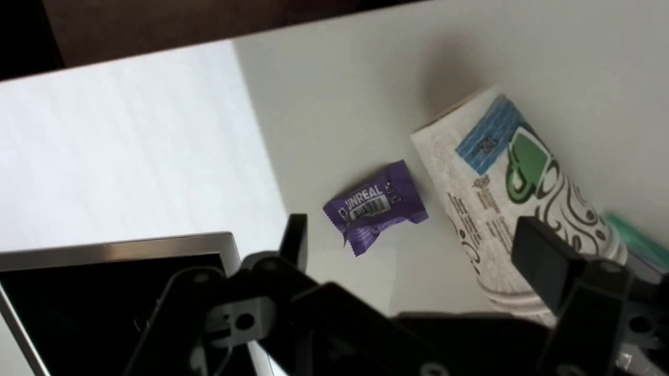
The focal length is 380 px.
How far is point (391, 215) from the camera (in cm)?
28.1
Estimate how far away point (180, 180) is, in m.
0.321
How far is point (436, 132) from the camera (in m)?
0.218
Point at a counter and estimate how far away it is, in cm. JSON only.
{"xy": [323, 120], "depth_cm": 28.4}
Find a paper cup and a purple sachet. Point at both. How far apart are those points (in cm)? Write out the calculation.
Paper cup: at (502, 192), depth ≈ 20.9 cm
Purple sachet: at (378, 207), depth ≈ 28.7 cm
Difference in the image plane ≈ 6.1 cm
Depth difference = 28.7 − 20.9 = 7.8 cm
Straight-line distance = √(difference in the image plane² + depth difference²) = √(6.1² + 7.8²) = 9.9 cm
